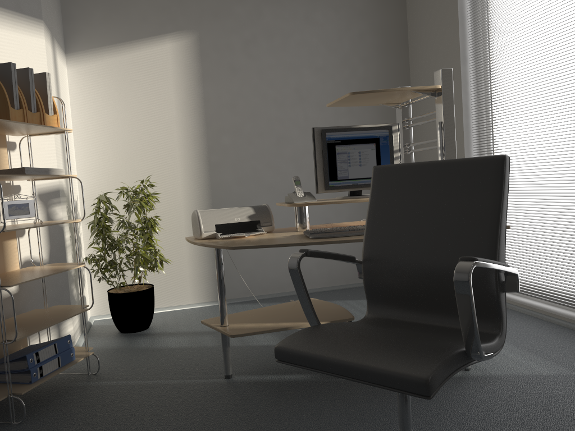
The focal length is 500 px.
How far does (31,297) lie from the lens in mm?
2928

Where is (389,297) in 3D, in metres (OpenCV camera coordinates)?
(0.36, 0.29, 1.76)

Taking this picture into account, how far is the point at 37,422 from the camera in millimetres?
2261

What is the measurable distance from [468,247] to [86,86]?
11.3 feet

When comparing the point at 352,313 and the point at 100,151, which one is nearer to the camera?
the point at 352,313

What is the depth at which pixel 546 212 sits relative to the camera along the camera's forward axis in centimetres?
343

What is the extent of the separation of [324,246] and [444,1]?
89.9 inches

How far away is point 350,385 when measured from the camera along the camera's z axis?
2424mm

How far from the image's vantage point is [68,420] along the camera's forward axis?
226 centimetres

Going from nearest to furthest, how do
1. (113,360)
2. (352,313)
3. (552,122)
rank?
(113,360), (552,122), (352,313)

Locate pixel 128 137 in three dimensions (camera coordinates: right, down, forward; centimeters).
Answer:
(-130, -64, 408)

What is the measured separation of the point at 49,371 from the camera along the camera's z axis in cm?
248

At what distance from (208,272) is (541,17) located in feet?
10.2

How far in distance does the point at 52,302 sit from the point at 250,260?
5.65 ft

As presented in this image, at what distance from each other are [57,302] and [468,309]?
2.72 meters

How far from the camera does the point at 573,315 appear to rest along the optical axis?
3.14 meters

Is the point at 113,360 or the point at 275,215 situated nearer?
the point at 113,360

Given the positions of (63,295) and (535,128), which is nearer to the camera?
(63,295)

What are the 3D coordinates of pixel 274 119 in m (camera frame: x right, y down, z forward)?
(-0.11, -0.85, 4.38)

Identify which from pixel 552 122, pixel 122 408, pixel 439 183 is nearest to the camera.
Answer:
pixel 439 183

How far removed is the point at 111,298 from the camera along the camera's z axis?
356cm

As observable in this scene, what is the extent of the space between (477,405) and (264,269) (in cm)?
252

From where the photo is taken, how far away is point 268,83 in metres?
4.35
